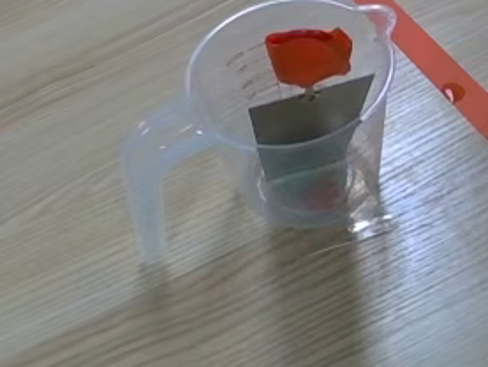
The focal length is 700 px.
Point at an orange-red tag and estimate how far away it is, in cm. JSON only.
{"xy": [307, 57], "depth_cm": 19.5}
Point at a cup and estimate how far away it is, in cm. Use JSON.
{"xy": [303, 180], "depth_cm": 30.8}
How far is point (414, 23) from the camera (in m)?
0.422
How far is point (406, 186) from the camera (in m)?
0.357
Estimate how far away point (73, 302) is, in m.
0.361
